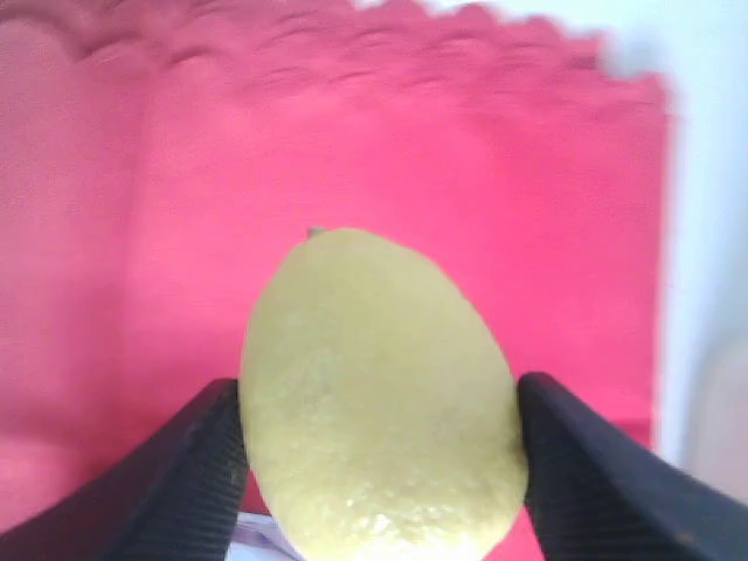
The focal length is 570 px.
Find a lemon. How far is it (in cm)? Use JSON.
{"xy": [380, 415], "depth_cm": 10.3}
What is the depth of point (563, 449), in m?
0.09
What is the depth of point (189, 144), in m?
0.26
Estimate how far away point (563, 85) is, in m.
0.31
